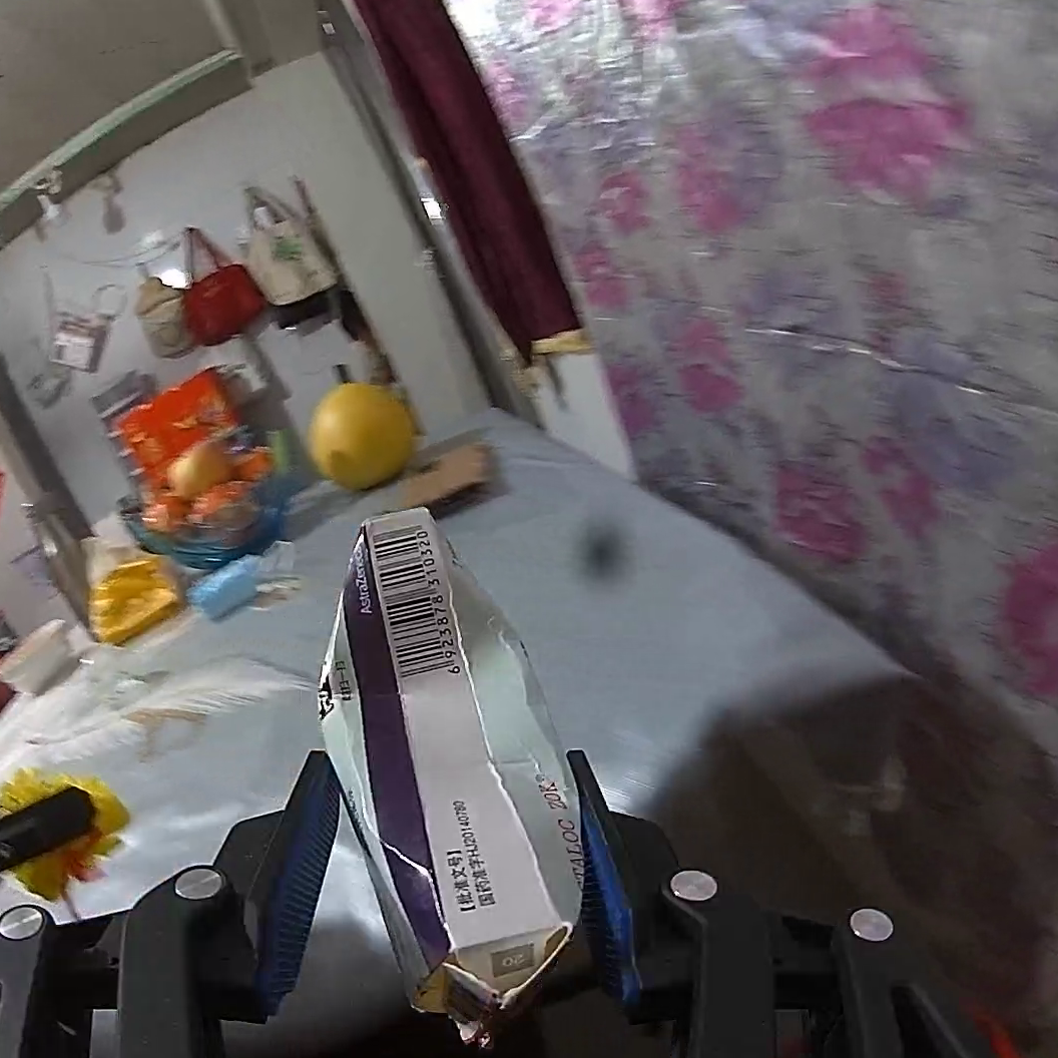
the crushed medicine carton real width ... 1.5 in
